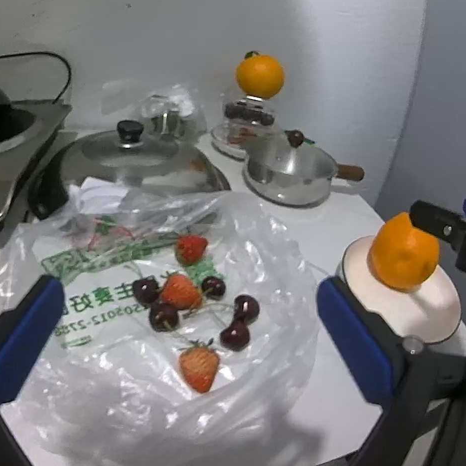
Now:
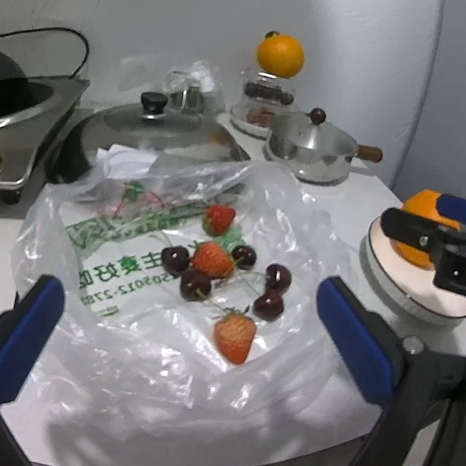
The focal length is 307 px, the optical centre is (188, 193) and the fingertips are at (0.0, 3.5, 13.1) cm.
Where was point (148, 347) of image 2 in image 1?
[110, 380]
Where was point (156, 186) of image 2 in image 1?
[127, 220]
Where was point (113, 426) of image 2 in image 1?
[81, 450]
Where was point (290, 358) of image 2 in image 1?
[254, 388]
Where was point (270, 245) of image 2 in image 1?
[241, 274]
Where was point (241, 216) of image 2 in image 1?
[214, 245]
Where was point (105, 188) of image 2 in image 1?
[78, 222]
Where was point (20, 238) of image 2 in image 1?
out of view
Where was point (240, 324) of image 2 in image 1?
[202, 356]
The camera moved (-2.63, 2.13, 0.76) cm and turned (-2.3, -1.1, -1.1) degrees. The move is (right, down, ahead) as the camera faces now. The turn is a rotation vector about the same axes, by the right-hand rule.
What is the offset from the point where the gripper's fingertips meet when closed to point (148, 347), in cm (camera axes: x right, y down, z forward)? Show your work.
In image 1: (110, 380)
Lens distortion: too large to triangulate
Depth ≈ 16.7 cm
Right of the camera ≈ -2.4 cm
Down from the camera ≈ 9.3 cm
From the fingertips = (right, down, depth) - fingertips = (-2.4, 9.3, 16.7) - (0.0, 3.5, 13.1) = (-2.4, 5.8, 3.6) cm
Between the fingers? no
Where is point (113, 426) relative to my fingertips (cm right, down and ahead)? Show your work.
In image 1: (81, 450)
Lens distortion: too large to triangulate
Depth ≈ 16.0 cm
Right of the camera ≈ -5.1 cm
Down from the camera ≈ 15.9 cm
From the fingertips = (right, down, depth) - fingertips = (-5.1, 15.9, 16.0) - (0.0, 3.5, 13.1) = (-5.1, 12.4, 2.9) cm
Between the fingers? no
